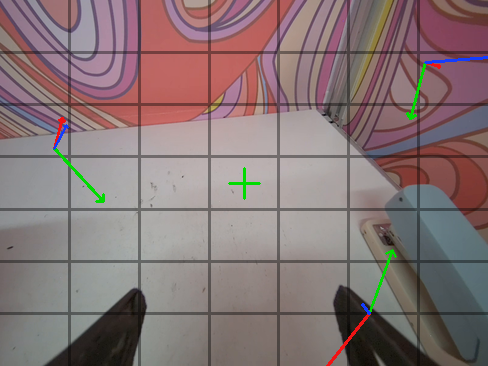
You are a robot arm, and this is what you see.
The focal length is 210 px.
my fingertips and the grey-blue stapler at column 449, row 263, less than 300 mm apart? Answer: yes
